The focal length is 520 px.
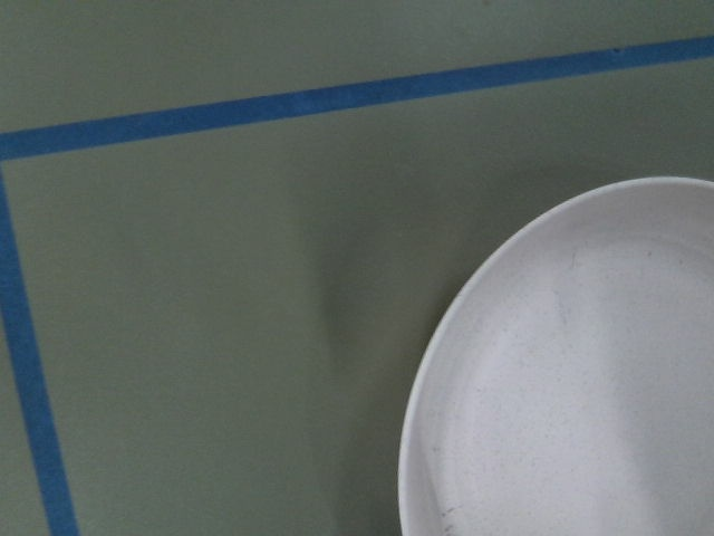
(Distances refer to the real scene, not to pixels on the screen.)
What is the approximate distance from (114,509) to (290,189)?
0.459 feet

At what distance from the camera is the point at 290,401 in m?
0.21

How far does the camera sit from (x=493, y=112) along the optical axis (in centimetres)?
22.3

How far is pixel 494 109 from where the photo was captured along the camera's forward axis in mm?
223

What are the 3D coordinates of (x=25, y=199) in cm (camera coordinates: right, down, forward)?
(-12.2, -2.6, 19.0)

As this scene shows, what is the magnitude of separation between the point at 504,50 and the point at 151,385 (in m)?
0.20

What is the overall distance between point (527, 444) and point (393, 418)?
2.20 inches

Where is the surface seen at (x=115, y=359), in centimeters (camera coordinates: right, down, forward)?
(-9.2, 3.3, 19.6)

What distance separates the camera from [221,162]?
0.664ft

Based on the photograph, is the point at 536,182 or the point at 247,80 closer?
the point at 247,80

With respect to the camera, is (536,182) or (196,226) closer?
(196,226)

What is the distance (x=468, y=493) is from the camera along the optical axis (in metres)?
0.21

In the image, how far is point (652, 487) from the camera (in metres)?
0.22

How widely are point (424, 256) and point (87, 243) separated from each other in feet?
0.43

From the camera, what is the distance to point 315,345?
21.0 centimetres

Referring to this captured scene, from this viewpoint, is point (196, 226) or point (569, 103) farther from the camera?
point (569, 103)

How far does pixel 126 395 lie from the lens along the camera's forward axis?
19.7 cm

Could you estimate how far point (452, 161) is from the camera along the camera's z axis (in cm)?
22.0

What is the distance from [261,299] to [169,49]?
0.335 feet

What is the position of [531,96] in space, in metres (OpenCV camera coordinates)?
(0.076, -0.076, 0.226)

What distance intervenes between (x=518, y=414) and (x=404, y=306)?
0.210ft
